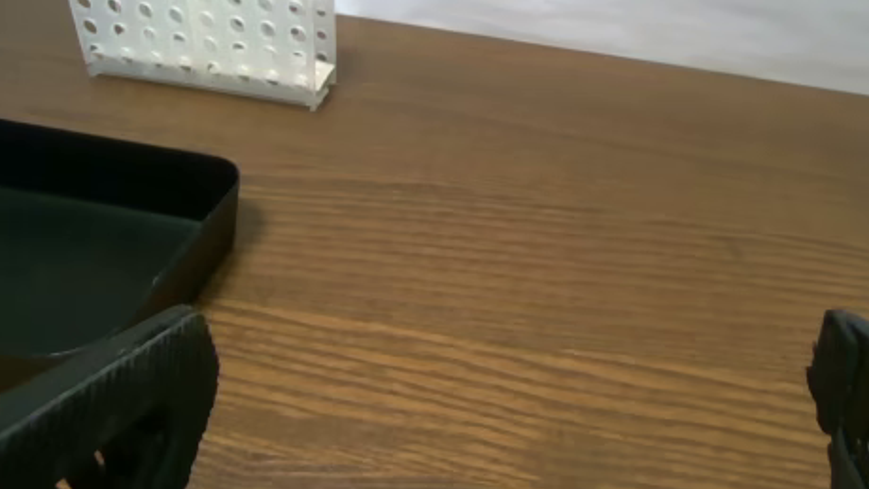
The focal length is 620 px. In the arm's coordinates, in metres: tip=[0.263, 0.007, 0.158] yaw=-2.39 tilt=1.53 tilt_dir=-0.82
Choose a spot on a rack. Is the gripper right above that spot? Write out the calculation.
Rack: at (203, 29)
Where the gripper would land: below the image
Offset right in the image ≈ -0.219 m
Offset up in the image ≈ 0.356 m
Image right, in the arm's axes = (cos(yaw), sin(yaw)) = (cos(-2.39), sin(-2.39)) = (-0.731, -0.683)
Image up, in the arm's axes = (-sin(yaw), cos(yaw)) = (0.683, -0.731)
Move = offset right × image right + offset up × image up = -0.219 × (-0.731, -0.683) + 0.356 × (0.683, -0.731) = (0.403, -0.111) m
Target = tip + move = (0.263, 0.007) + (0.403, -0.111) = (0.666, -0.104) m
Distance to move = √(0.403² + (-0.111)²) = 0.418 m
Lined up (within 0.02 m)? 0.418 ≥ 0.02, so no
